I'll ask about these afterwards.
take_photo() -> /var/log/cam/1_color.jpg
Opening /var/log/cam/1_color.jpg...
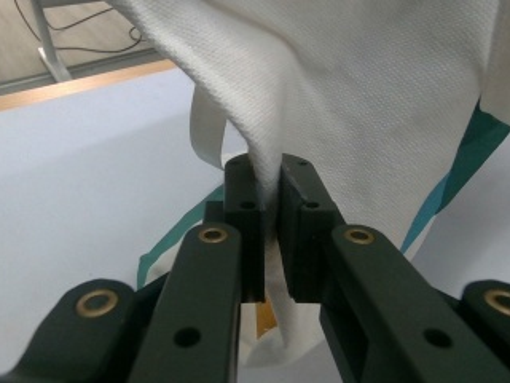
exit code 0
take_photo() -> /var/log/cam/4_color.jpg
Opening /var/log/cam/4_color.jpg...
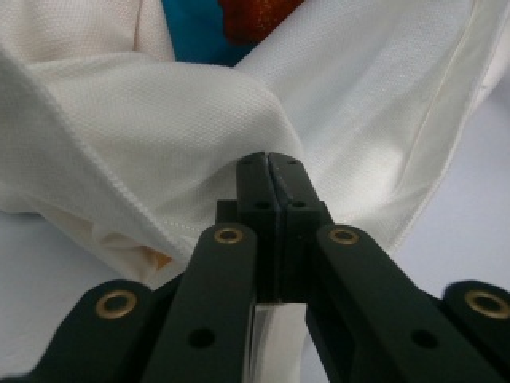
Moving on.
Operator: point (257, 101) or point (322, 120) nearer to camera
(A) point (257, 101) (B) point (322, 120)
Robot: (A) point (257, 101)
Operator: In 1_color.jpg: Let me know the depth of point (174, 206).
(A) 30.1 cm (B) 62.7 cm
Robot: (A) 30.1 cm
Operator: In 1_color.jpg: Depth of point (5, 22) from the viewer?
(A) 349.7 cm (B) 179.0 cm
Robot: (B) 179.0 cm
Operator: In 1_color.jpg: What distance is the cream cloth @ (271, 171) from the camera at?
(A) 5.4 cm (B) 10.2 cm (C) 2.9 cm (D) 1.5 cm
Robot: (B) 10.2 cm
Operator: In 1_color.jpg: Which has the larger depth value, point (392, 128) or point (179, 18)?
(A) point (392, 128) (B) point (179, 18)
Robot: (A) point (392, 128)
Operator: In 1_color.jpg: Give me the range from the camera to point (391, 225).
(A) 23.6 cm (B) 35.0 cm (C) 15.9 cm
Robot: (C) 15.9 cm
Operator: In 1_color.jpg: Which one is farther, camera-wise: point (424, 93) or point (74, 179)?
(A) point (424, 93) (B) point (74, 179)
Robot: (B) point (74, 179)
